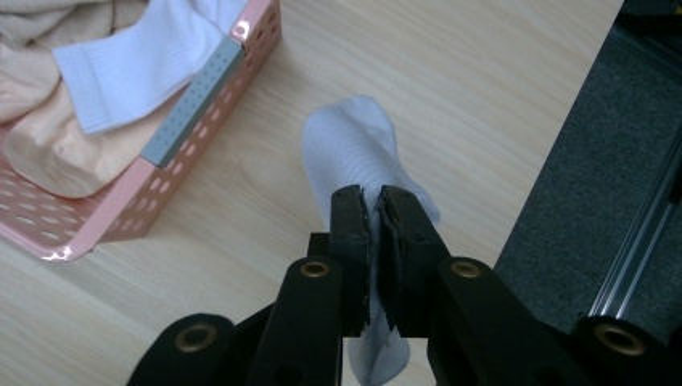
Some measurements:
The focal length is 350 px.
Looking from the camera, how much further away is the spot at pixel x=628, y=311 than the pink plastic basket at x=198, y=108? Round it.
32 inches

